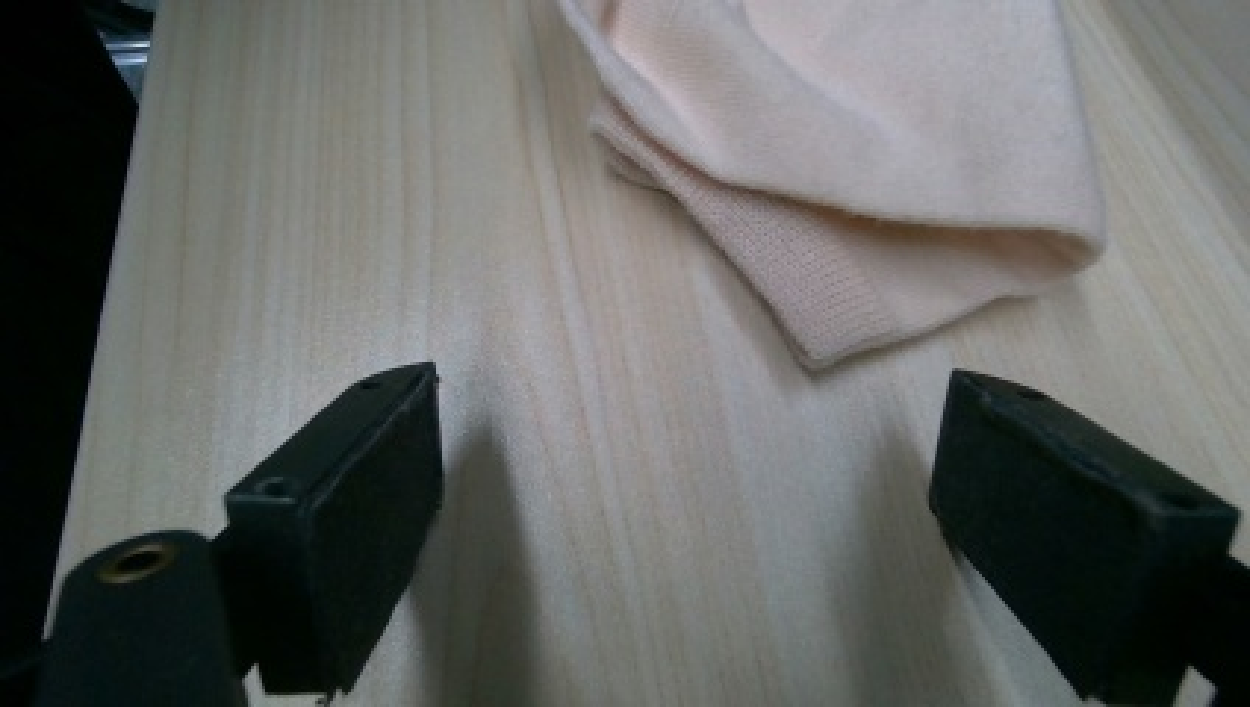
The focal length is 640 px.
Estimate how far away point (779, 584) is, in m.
0.097
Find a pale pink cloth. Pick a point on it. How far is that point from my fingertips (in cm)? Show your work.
Where the fingertips would meet: pixel (675, 391), depth ≈ 11.2 cm
Pale pink cloth: pixel (856, 128), depth ≈ 12.4 cm
Forward = object depth - fingertip depth = 12.4 - 11.2 = 1.2 cm
Right of the fingertips ≈ 3.6 cm
Down from the fingertips ≈ -5.0 cm
Total distance = sqrt(forward^2 + right^2 + down^2) = sqrt(1.2^2 + 3.6^2 + (-5.0)^2) = 6.3 cm
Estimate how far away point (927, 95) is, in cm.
12.8
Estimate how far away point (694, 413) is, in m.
0.108
